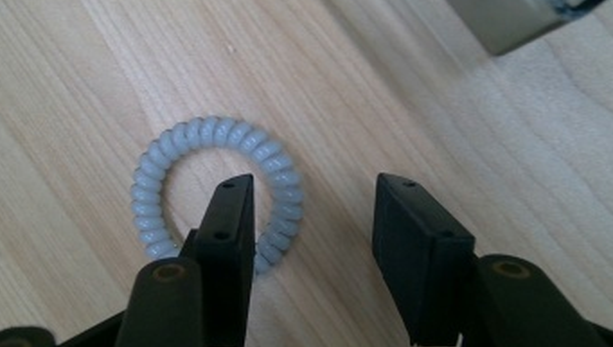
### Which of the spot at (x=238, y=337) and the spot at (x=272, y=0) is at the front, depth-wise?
the spot at (x=238, y=337)

